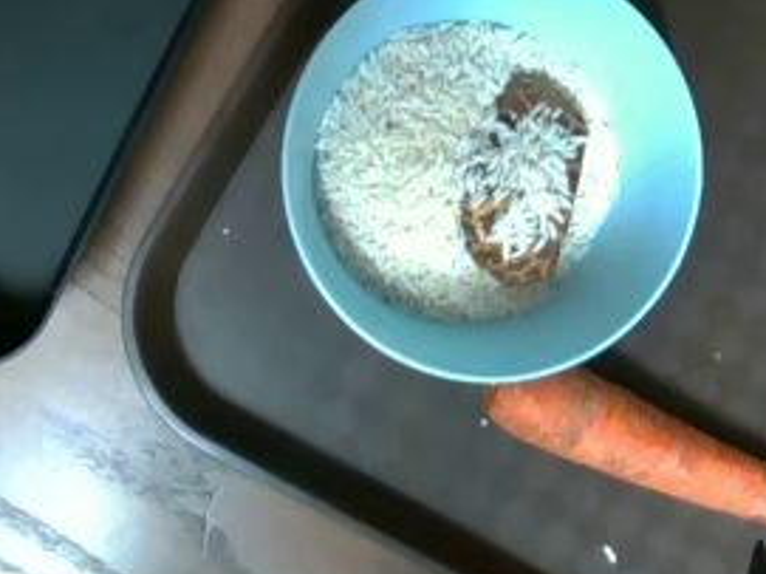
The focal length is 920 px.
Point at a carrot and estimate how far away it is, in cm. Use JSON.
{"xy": [569, 414], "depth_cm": 28.2}
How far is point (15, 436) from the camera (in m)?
0.296
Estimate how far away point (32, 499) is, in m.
0.298
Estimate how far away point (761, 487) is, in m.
0.301
